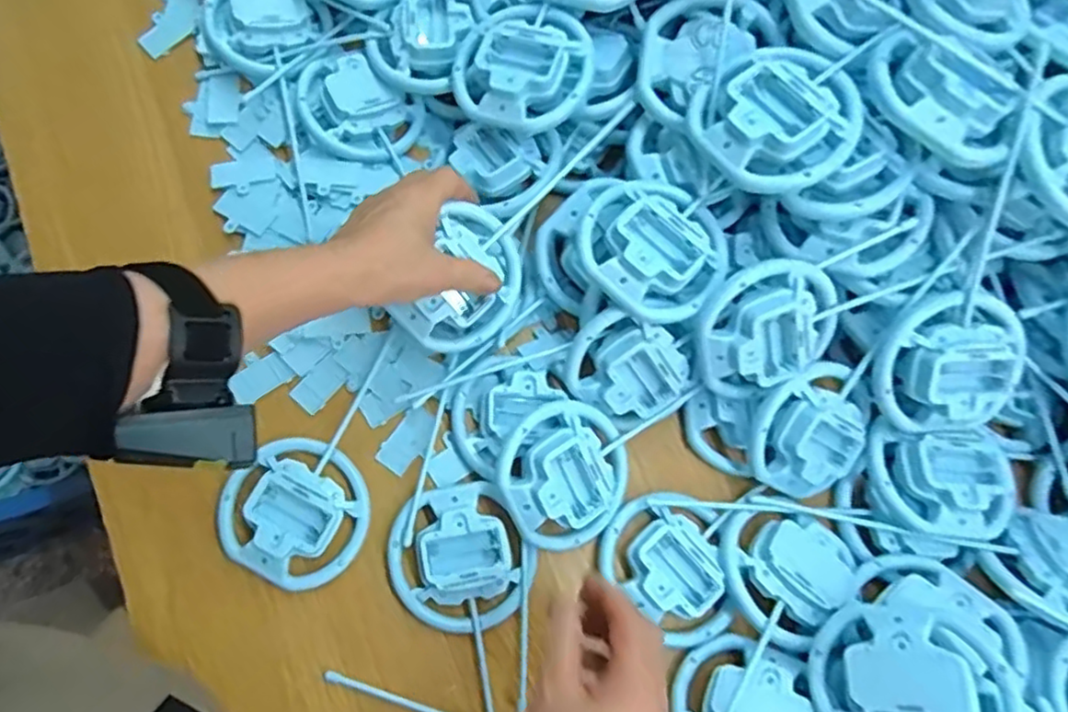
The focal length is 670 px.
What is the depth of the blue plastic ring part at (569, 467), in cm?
47.5
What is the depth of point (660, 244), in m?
0.455
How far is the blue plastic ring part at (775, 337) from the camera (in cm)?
46.2
